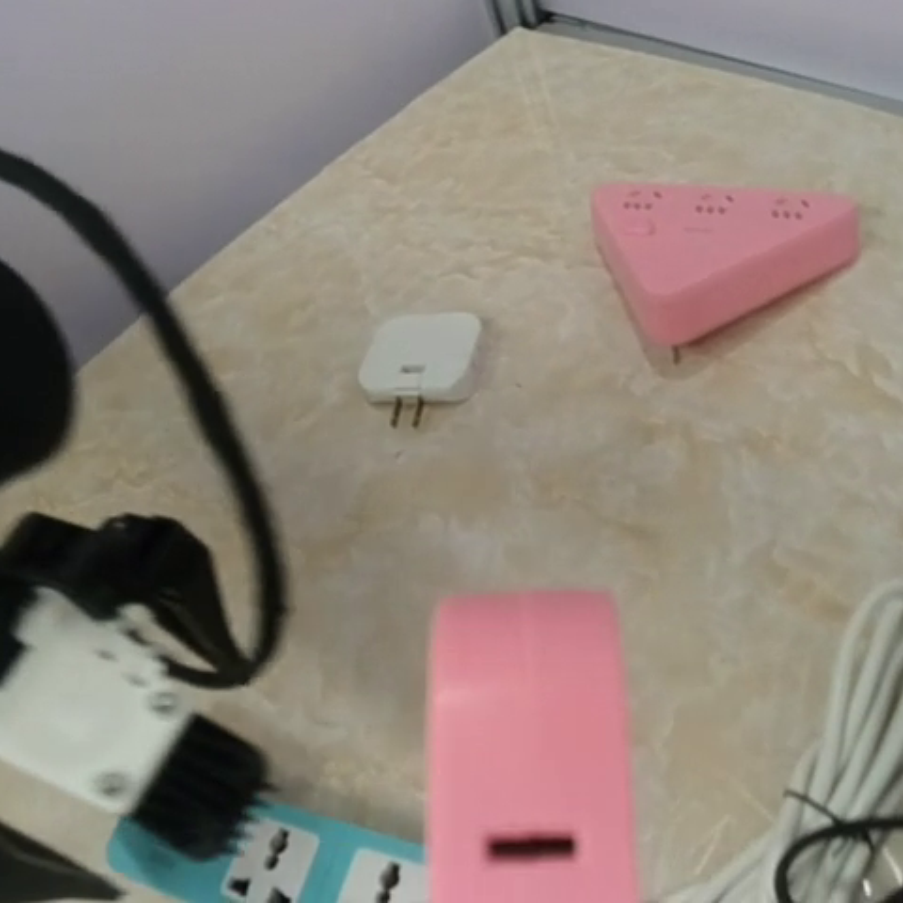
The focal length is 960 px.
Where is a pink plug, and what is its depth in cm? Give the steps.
Location: (533, 817)
Endpoints: (429, 747), (627, 747)
Span in pixels = 627 − 429 = 198 px
Real span ≈ 1.6 cm
Depth = focal length × real span / span in pixels = 960 × 1.6 / 198 = 7.8 cm
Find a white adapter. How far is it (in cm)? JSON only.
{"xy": [420, 362], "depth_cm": 51.5}
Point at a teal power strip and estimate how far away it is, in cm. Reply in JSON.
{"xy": [140, 856], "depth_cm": 35.5}
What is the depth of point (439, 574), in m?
0.444
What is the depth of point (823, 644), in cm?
37.2
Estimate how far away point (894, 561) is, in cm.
38.6
